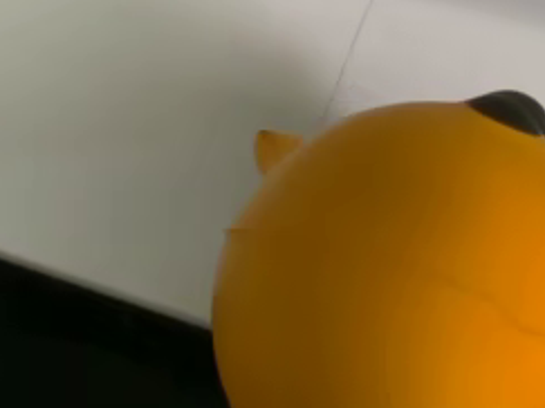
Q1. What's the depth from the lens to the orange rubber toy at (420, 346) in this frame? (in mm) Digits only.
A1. 72

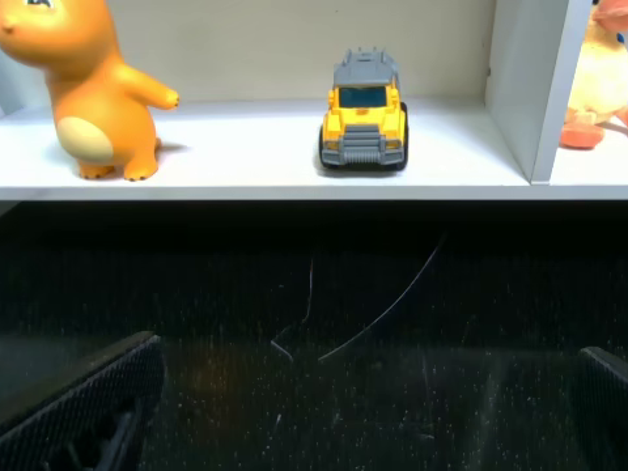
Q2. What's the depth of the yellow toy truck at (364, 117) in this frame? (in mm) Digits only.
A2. 276

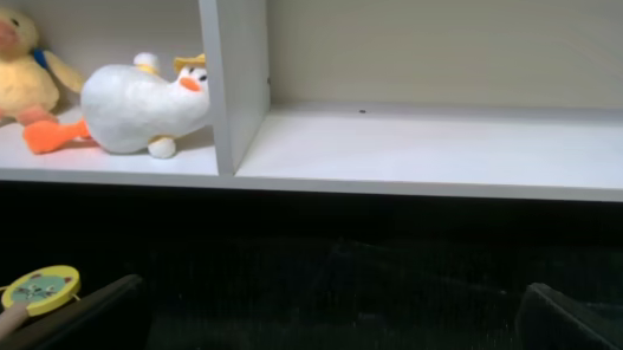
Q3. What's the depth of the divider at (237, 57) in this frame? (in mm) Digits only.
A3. 314

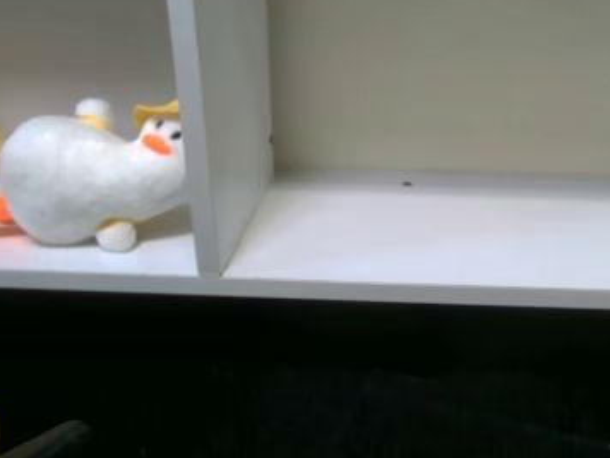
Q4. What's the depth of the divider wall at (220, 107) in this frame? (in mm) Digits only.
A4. 312

